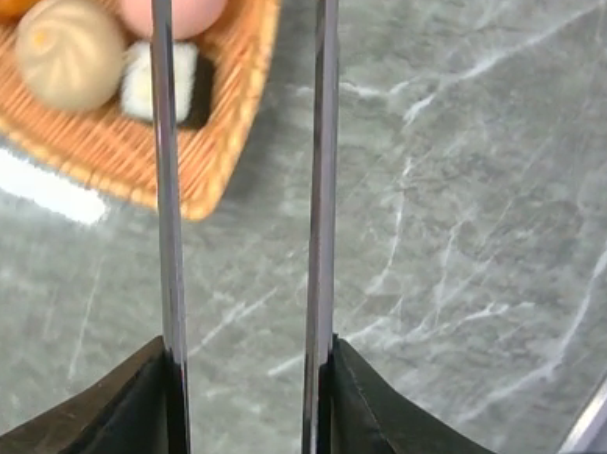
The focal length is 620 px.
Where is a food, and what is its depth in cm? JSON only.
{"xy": [69, 42], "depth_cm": 30.0}
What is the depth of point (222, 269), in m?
0.378
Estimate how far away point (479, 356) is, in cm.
38.5
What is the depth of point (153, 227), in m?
0.373
